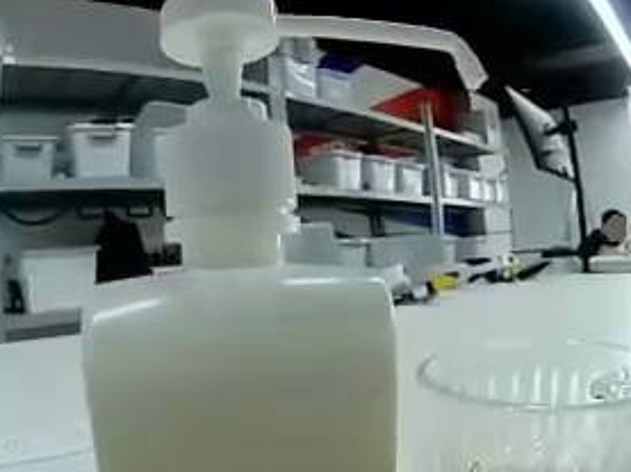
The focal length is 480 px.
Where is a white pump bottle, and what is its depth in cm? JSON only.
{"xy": [242, 370], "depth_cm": 8.0}
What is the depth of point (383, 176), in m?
3.065
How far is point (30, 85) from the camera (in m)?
1.932
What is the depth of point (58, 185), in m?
1.834
